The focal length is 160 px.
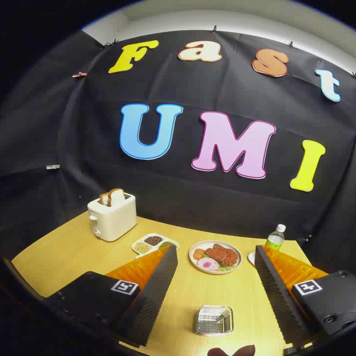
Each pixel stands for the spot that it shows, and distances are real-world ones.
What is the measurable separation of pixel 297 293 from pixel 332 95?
3.249ft

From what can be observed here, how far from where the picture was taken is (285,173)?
613mm

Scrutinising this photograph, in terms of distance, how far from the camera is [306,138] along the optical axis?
545 mm

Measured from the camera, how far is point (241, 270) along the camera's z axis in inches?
17.90

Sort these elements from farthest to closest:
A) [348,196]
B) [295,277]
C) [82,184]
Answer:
[82,184], [348,196], [295,277]

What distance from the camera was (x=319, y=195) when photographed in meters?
0.58

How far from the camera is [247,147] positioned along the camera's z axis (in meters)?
0.63

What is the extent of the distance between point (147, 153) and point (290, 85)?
785mm

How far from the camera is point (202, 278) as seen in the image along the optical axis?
43.1 cm

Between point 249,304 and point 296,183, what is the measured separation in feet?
2.06

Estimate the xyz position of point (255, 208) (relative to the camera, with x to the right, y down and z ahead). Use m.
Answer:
(0.358, 0.169, 0.690)

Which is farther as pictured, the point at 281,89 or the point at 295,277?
the point at 281,89

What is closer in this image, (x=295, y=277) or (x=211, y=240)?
(x=295, y=277)

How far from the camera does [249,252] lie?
0.56 meters

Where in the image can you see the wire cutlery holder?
[214, 320]

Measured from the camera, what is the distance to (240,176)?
2.207ft

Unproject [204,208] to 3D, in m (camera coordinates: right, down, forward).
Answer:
(0.123, 0.167, 0.754)

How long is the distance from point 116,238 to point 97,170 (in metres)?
0.47
